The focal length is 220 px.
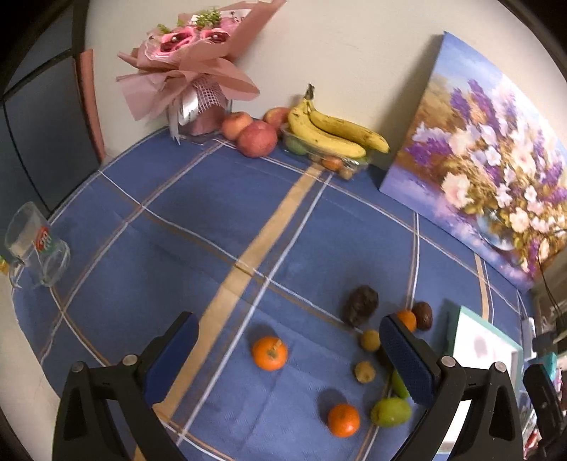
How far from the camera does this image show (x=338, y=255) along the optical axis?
0.971ft

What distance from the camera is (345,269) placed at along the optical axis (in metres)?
0.286

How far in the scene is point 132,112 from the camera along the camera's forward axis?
0.261 meters

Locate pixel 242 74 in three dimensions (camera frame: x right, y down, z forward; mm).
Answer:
(-74, -293, 272)

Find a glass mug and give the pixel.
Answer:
(35, 245)

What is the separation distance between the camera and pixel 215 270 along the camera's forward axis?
25.2 cm

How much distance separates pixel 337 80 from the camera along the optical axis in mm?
344

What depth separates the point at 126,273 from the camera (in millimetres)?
222

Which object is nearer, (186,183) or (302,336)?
(302,336)

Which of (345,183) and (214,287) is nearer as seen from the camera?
(214,287)

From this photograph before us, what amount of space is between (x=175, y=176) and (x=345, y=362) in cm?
38.5

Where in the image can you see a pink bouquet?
(191,67)

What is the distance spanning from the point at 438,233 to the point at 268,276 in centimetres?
36.4

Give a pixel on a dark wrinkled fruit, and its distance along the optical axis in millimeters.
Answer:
(360, 305), 238 millimeters

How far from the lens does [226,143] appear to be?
41.0 cm

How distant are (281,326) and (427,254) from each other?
11.45 inches

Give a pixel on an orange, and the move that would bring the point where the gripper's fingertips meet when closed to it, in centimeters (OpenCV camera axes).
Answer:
[269, 353], offset (-1.6, 6.4, 5.9)

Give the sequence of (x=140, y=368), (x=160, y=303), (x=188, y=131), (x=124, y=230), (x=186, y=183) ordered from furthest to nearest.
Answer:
1. (x=188, y=131)
2. (x=186, y=183)
3. (x=124, y=230)
4. (x=160, y=303)
5. (x=140, y=368)

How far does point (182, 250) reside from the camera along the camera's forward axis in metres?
0.257

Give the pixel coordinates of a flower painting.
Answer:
(489,156)

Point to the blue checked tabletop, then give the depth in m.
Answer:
(198,227), 0.281 m

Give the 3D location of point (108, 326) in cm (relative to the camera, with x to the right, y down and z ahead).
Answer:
(-21.0, 9.1, 18.1)

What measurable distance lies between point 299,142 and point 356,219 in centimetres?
18.3
